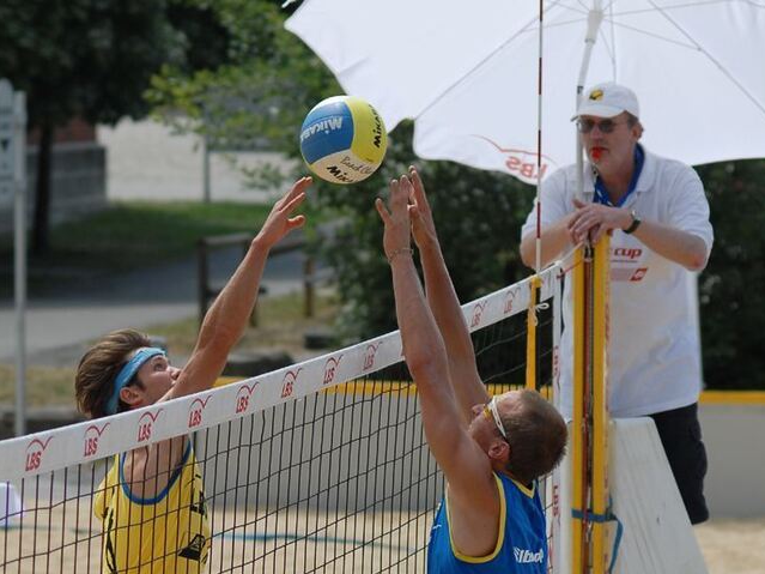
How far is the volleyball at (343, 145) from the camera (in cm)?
963.3
